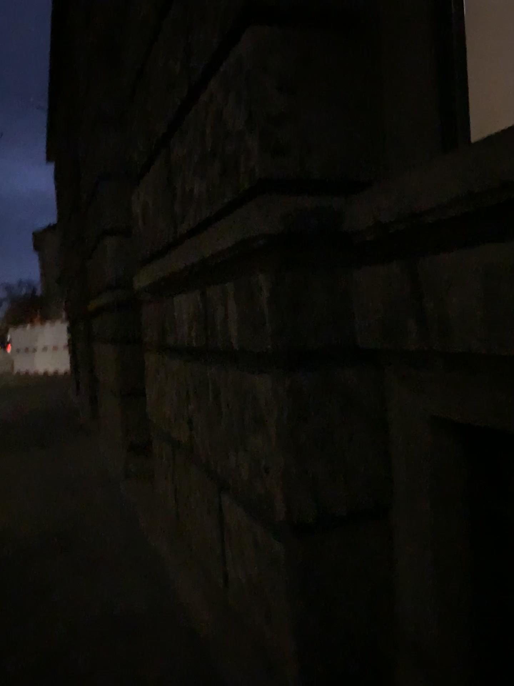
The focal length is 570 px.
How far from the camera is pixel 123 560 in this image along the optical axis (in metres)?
3.46

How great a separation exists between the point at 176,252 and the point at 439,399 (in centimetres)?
139

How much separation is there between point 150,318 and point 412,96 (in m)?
2.19

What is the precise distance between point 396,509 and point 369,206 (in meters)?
0.93

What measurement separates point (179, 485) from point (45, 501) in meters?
2.30

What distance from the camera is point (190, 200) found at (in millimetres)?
2365

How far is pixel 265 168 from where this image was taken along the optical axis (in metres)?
1.68

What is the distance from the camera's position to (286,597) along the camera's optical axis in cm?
176

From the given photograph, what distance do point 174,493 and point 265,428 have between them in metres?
1.54

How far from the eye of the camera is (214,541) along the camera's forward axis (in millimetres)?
2420

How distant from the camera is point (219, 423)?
216 centimetres

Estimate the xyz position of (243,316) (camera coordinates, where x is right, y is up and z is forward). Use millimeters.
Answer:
(-41, 65, 1938)

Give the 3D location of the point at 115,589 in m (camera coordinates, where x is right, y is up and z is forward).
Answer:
(-0.75, -1.36, 3.07)

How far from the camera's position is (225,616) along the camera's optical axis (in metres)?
2.42

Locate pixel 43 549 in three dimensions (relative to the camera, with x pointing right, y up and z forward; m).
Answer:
(-1.36, -1.37, 3.66)

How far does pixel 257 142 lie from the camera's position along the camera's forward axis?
166 cm

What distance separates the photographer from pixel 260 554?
6.18 feet
